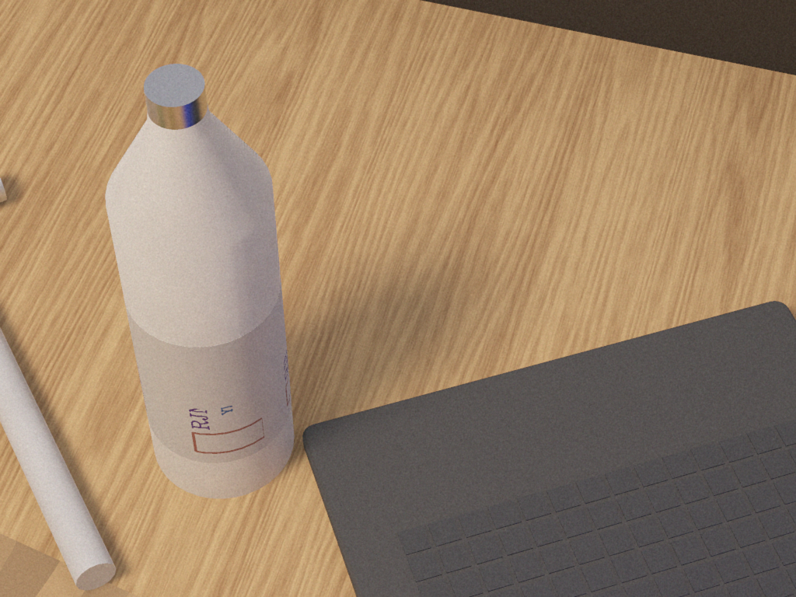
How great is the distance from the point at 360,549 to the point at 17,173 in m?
0.398

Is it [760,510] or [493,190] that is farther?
[493,190]

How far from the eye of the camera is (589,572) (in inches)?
41.20

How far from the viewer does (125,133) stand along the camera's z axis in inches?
50.61

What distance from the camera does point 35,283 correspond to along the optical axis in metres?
1.199

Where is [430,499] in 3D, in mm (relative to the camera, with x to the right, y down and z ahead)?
(20, 121, 1079)

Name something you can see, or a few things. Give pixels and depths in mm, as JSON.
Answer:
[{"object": "bottle", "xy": [203, 292], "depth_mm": 936}]

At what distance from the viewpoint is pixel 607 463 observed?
43.10 inches

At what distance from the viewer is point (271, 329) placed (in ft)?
3.276

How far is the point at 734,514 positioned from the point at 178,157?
412 mm

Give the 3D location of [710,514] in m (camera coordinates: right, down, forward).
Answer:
(0.188, 0.129, 1.071)

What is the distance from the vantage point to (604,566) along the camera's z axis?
3.442 feet

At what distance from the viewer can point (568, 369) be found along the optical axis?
1.139 meters

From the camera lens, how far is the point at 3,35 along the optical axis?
1.349 meters

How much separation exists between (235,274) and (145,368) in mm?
111

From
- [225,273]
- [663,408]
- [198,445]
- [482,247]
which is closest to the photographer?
[225,273]

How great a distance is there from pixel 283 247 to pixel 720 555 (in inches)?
14.40
